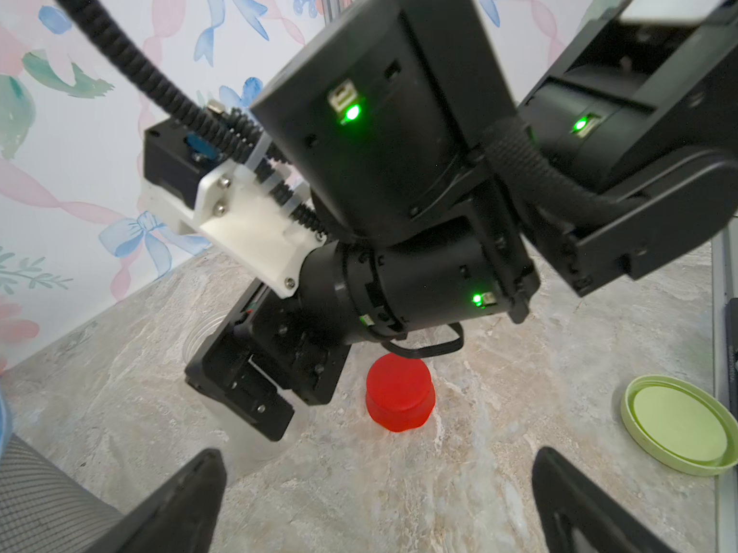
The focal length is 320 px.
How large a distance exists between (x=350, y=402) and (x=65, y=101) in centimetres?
52.2

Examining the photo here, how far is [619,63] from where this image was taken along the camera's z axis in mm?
126

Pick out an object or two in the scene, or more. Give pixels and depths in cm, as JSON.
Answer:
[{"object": "red lid", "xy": [399, 401], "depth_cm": 30.1}]

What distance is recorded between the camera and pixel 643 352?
33.2 centimetres

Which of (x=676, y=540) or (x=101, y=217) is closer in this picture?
(x=676, y=540)

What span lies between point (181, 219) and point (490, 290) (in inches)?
4.93

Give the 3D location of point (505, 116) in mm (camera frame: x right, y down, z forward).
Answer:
(41, -45, 95)

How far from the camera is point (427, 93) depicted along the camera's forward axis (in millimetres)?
90

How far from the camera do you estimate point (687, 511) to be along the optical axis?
0.761 feet

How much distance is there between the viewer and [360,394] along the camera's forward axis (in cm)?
34.4

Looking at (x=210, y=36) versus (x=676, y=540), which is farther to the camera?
(x=210, y=36)

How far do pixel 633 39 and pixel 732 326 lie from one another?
1.227 ft

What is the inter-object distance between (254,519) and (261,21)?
0.715 meters

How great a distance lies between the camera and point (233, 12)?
561 millimetres

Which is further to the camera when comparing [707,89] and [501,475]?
[501,475]

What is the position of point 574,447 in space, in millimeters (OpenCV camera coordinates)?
(180, 140, 275)

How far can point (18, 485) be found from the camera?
168 millimetres

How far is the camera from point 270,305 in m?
0.152
